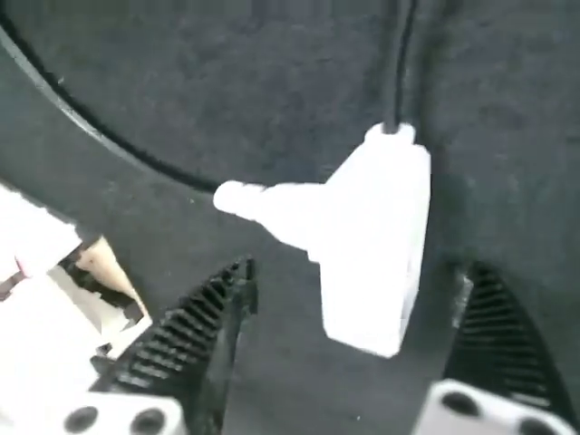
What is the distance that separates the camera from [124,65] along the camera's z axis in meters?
0.125

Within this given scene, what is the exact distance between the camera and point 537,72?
87mm

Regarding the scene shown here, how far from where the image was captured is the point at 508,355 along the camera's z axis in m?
0.086

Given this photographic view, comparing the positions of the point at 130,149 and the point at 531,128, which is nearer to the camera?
the point at 531,128

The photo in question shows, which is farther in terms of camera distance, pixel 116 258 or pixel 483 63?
pixel 116 258

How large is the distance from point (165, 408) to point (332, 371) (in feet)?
0.369

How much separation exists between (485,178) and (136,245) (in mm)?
134

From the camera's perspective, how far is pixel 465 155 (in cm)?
10.2

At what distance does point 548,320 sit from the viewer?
119 millimetres

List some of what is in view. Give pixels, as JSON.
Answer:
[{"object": "white plug", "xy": [372, 253]}]

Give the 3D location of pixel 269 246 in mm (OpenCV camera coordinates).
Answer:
(-5, 12, 144)

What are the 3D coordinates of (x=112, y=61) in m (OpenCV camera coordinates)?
(-0.052, -0.046, 0.125)

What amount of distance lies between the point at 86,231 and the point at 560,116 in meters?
0.176

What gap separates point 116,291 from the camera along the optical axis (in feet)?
0.659

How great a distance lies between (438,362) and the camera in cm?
14.6

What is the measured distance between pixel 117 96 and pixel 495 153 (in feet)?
0.366

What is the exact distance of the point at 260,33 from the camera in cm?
10.4

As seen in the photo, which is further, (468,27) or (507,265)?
(507,265)
